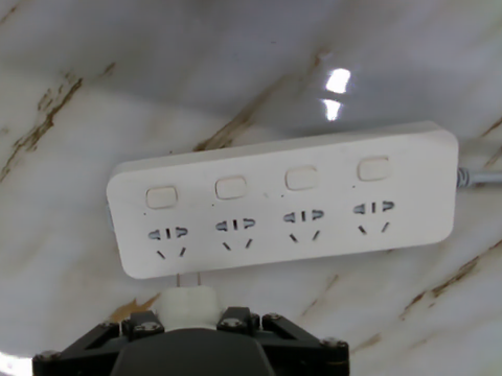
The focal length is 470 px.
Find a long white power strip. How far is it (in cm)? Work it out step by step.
Pixel: (341, 193)
Edge pixels: (113, 224), (456, 178)
Span in pixels = √((456 − 113)² + (224 − 178)²) = 346 px
Real span ≈ 20.8 cm
Distance = focal length × real span / span in pixels = 470 × 20.8 / 346 = 28.3 cm
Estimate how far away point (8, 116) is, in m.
0.297
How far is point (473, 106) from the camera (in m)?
0.296
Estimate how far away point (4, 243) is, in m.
0.329
